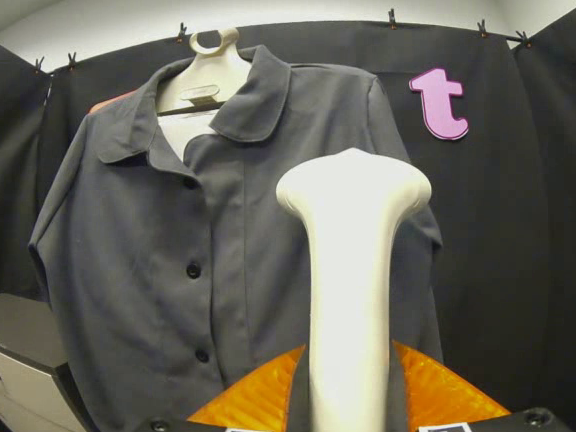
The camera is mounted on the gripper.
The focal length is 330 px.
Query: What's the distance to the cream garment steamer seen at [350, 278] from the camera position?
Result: Maybe 138 millimeters.
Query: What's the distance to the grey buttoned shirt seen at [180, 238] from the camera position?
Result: Maybe 324 millimeters.
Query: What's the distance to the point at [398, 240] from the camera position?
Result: Maybe 277 millimeters.
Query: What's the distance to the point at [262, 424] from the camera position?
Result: Maybe 81 millimeters.
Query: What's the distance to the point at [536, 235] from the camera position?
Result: Maybe 874 millimeters.
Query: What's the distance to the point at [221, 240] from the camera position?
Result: Maybe 322 millimeters.
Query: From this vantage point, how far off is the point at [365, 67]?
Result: 997 millimeters, roughly.
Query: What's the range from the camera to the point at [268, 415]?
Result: Depth: 86 millimeters.
